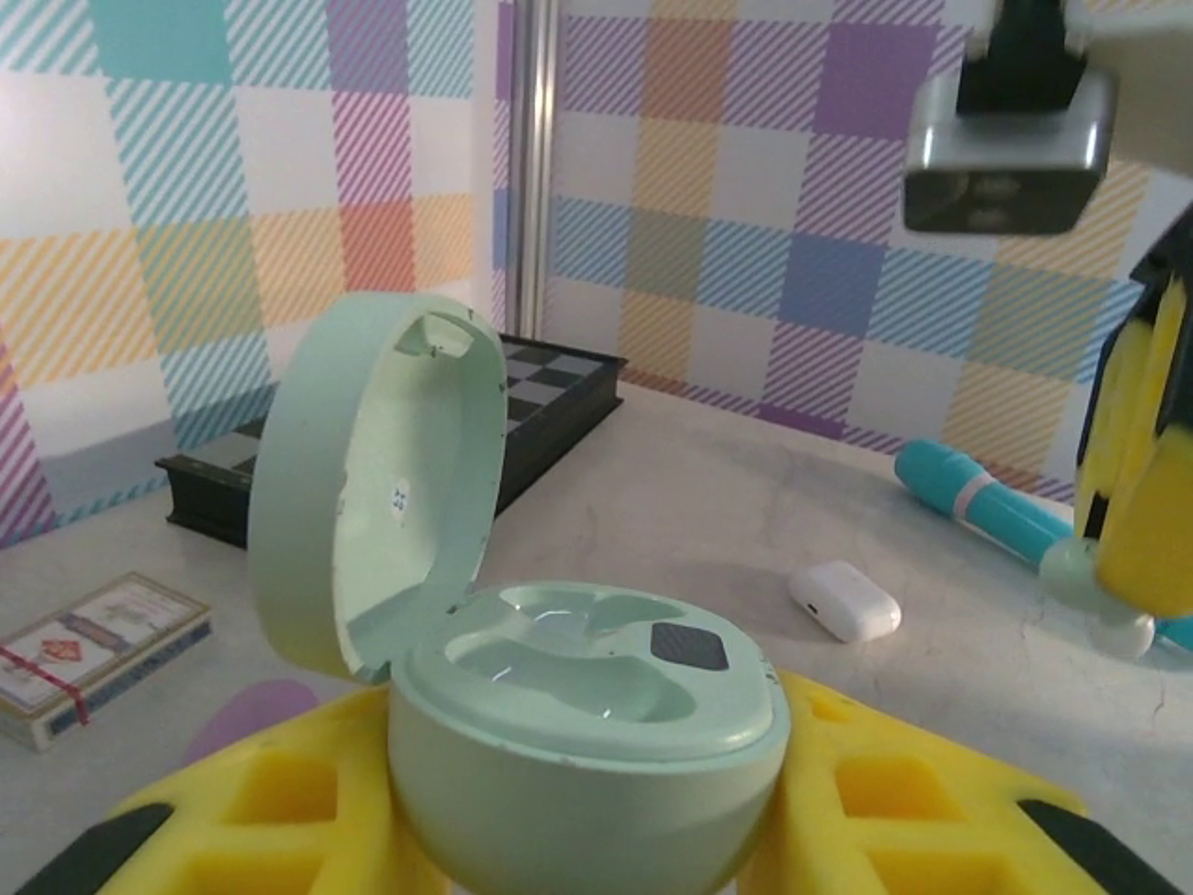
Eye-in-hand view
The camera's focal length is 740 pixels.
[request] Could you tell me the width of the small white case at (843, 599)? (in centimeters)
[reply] The small white case at (843, 599): about 5.6 centimeters.
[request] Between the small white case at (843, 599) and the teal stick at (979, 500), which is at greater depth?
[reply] The teal stick is more distant.
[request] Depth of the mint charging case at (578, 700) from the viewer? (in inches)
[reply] About 2.5 inches.
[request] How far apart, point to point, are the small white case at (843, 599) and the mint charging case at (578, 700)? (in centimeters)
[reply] Straight line: 37.2 centimeters.
